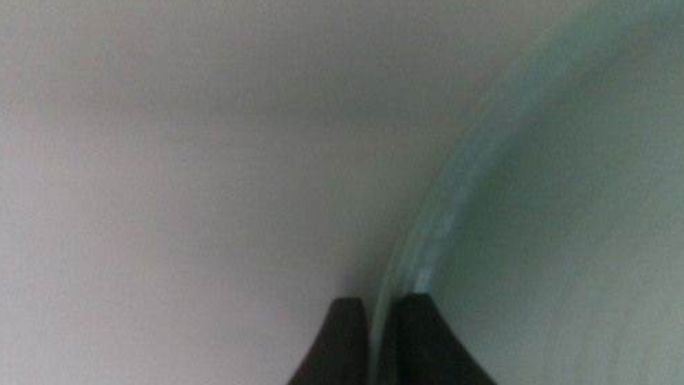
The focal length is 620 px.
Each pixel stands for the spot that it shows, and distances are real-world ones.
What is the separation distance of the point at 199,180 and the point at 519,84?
59mm

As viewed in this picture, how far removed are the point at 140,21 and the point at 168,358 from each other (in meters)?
0.06

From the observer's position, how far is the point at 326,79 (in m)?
0.11

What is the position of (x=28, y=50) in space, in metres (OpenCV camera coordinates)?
(-0.051, -0.023, 0.105)

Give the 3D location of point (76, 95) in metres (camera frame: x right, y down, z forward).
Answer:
(-0.044, -0.016, 0.107)

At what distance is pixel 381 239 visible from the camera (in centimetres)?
11.5

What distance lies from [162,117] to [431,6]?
0.05m

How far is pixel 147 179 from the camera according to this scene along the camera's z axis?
111mm

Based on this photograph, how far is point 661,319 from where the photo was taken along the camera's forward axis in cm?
11.9

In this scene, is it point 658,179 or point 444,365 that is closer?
point 444,365

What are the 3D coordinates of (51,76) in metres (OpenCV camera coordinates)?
(-0.048, -0.019, 0.106)

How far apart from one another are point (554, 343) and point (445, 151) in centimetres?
4.4

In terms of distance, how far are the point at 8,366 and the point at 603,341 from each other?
0.11 m

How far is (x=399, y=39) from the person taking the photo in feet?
0.35

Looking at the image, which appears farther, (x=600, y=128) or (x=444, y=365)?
(x=600, y=128)

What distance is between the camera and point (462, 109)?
112mm

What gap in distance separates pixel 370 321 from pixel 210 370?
0.103ft

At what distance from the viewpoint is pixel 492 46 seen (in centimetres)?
11.0

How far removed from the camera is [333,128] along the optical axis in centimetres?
11.1

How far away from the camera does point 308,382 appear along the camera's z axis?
3.47 inches
